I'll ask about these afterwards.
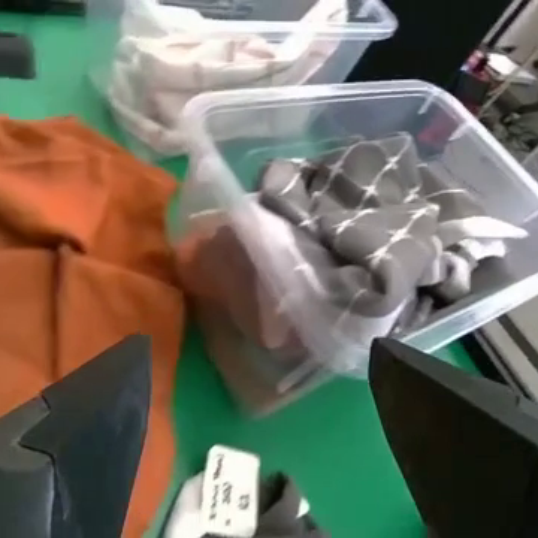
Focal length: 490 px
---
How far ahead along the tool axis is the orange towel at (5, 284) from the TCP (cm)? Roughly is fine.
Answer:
21 cm.
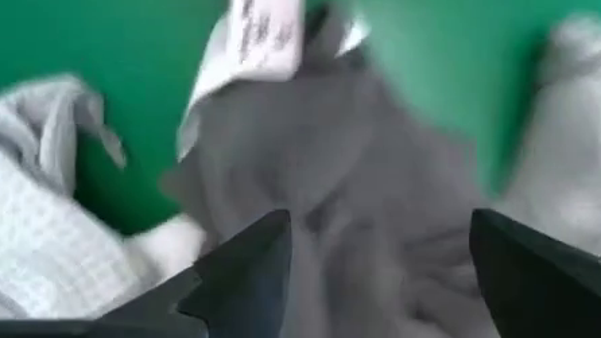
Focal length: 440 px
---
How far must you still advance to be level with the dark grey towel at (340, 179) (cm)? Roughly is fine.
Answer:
10 cm.
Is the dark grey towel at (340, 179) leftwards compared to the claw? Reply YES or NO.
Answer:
YES.
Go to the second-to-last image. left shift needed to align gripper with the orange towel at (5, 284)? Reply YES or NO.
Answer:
YES.
